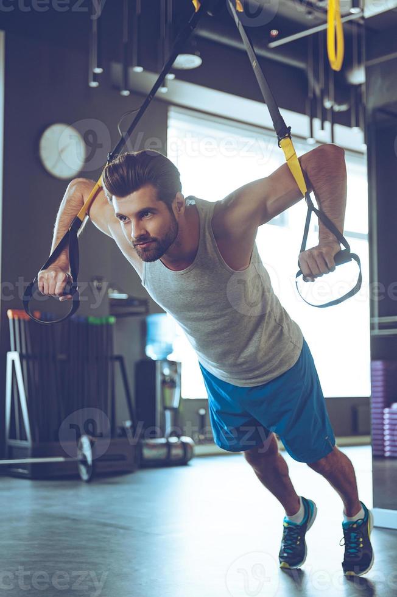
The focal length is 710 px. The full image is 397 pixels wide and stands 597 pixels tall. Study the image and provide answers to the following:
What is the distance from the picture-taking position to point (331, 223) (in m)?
1.52

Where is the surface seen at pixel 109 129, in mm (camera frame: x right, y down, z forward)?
(-788, -1492, 6238)

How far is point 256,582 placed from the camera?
6.91 feet

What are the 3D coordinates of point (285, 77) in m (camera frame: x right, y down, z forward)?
(0.92, -2.34, 7.48)

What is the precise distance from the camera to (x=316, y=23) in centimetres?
655

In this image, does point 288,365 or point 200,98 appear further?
point 200,98

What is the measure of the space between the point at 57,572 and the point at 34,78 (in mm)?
4545

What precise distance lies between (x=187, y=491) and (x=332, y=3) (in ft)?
10.1

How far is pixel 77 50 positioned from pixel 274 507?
424cm

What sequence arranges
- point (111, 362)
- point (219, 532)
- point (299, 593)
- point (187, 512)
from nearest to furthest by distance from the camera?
point (299, 593) < point (219, 532) < point (187, 512) < point (111, 362)

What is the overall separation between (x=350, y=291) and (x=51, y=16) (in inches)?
208

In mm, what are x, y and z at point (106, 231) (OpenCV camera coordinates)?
(-286, -208, 2209)

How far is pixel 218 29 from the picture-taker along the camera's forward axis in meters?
6.11

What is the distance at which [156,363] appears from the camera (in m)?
5.99

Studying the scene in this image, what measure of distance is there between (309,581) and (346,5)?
5.26 m

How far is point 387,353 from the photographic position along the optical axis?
3.15 m

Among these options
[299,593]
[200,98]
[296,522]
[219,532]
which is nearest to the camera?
[299,593]

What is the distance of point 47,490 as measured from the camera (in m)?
4.34

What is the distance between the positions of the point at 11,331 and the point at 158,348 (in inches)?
53.0

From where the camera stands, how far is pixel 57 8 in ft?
19.2

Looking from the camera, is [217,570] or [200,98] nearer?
[217,570]

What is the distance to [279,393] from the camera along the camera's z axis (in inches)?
82.6

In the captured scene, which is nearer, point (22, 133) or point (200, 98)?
point (22, 133)
